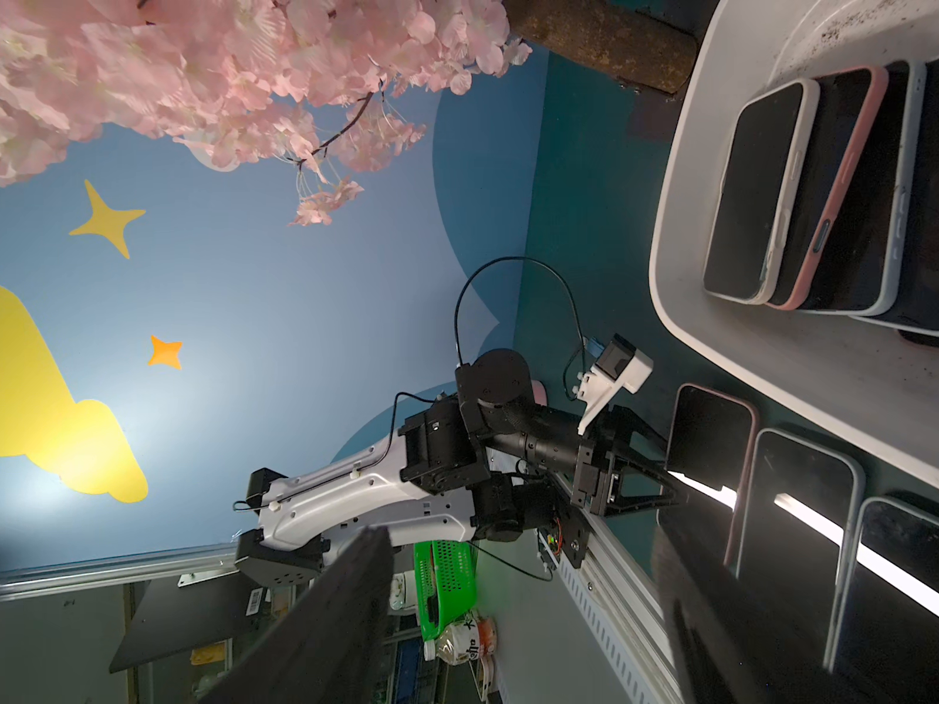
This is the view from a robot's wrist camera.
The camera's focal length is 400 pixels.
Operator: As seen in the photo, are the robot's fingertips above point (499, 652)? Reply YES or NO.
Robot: YES
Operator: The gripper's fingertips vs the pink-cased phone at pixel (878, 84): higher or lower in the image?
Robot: lower
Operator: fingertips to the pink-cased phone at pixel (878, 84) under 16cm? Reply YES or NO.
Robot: NO
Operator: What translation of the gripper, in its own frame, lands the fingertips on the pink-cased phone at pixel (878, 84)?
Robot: 21.3cm right / 10.6cm up / 20.7cm forward
